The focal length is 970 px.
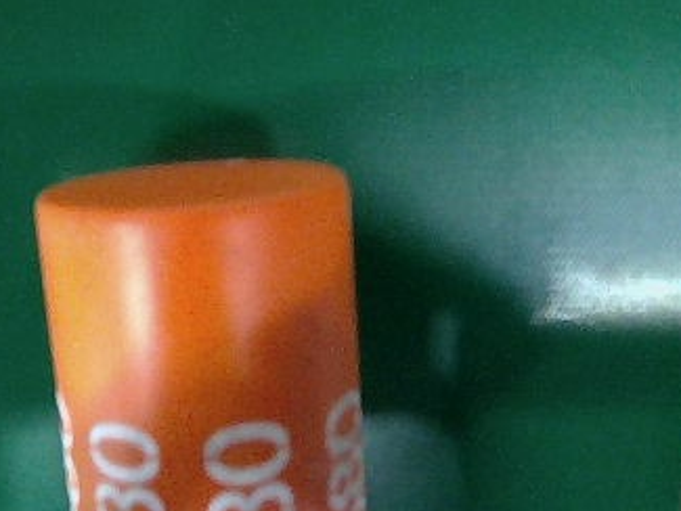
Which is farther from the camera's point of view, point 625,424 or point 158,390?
point 625,424

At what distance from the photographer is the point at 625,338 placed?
0.585 feet

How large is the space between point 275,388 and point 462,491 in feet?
0.206

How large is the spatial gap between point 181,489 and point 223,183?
0.043m

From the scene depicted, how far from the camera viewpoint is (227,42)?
15.7 centimetres

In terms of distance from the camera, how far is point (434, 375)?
6.89 inches

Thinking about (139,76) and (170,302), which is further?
(139,76)

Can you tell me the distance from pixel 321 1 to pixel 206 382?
67 mm

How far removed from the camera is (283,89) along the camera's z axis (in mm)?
160

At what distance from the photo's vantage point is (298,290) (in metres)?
0.132

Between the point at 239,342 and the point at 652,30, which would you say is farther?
the point at 652,30

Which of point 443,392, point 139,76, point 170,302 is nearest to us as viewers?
point 170,302

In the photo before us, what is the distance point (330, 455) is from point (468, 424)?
45mm

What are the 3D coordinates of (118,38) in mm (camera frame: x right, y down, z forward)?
(-36, -35, 154)

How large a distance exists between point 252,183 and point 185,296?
2.1cm

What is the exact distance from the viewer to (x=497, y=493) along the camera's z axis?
0.182 meters

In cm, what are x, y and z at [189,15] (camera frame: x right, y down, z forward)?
(-2.4, -3.9, 15.5)

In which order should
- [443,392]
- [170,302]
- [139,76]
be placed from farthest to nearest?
1. [443,392]
2. [139,76]
3. [170,302]

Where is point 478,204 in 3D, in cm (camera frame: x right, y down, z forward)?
(2.3, -0.9, 16.9)

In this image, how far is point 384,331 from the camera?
172mm

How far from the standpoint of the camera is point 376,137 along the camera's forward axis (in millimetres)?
164

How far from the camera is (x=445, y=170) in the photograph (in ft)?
0.547
